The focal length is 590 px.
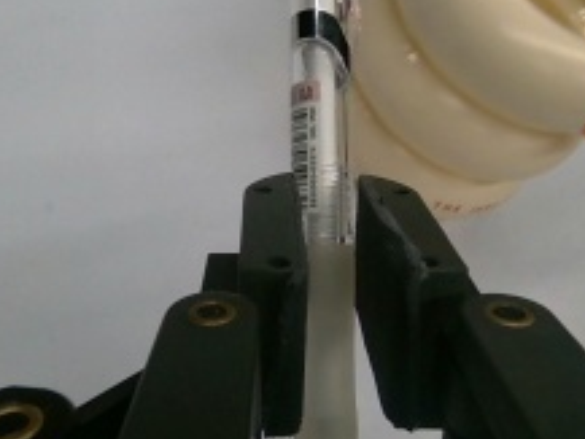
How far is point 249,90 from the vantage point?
9.63 inches

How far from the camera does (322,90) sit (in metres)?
0.095

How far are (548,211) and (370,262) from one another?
0.727 feet

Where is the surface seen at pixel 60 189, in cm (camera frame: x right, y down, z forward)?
(-7.7, -1.0, 19.4)

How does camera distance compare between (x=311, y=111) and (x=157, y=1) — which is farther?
(x=157, y=1)

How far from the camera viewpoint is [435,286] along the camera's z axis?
7.8 centimetres

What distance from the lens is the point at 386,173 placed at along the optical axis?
224mm

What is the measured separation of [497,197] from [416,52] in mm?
78

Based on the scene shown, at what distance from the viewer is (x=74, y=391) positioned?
16.9 centimetres

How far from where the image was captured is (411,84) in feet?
0.639

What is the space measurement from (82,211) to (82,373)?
53 millimetres

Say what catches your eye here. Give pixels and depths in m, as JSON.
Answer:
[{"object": "pen", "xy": [316, 168], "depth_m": 0.095}]

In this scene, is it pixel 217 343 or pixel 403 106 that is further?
pixel 403 106

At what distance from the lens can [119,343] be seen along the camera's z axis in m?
0.180

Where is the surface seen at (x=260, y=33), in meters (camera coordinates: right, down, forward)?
(-0.015, -0.083, 0.261)

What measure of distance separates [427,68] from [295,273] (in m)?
0.134

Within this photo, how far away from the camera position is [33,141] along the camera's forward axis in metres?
0.198

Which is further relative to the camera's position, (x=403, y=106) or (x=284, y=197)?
(x=403, y=106)
